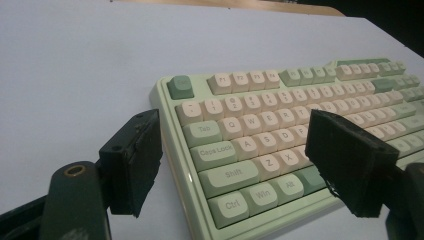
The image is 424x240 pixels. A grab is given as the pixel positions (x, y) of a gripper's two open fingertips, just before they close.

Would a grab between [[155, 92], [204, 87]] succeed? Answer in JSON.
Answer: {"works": true}

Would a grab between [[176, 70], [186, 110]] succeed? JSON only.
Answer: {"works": false, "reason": "blocked"}

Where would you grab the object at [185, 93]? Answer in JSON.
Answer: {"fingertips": [[157, 94], [200, 85]]}

